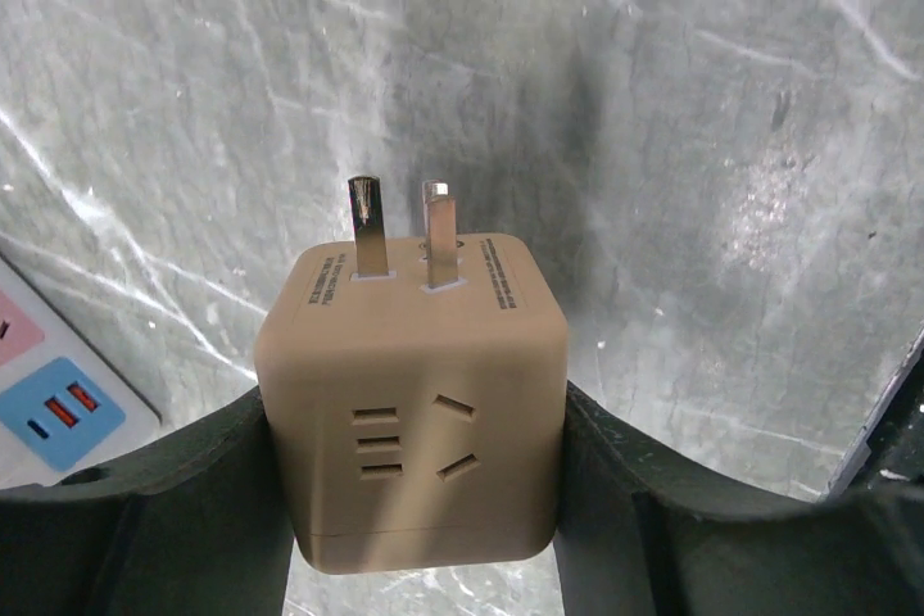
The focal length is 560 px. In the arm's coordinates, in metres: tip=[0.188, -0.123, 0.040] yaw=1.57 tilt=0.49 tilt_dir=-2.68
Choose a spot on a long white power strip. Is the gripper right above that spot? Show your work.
Long white power strip: at (26, 411)
Going straight down, the gripper lands at: (431, 376)
Error right in the picture ≈ -0.146 m
Error up in the picture ≈ -0.035 m
Picture right, in the arm's axes = (cos(yaw), sin(yaw)) = (cos(1.57), sin(1.57)) = (0.001, 1.000)
Picture up, in the arm's axes = (-sin(yaw), cos(yaw)) = (-1.000, 0.001)
Move = error right × picture right + error up × picture up = -0.146 × (0.001, 1.000) + (-0.035) × (-1.000, 0.001) = (0.035, -0.146) m
Target = tip + move = (0.188, -0.123) + (0.035, -0.146) = (0.223, -0.269) m
Length of the move = √(0.035² + (-0.146)²) = 0.150 m
Lined up (within 0.02 m)? 0.150 ≥ 0.02, so no
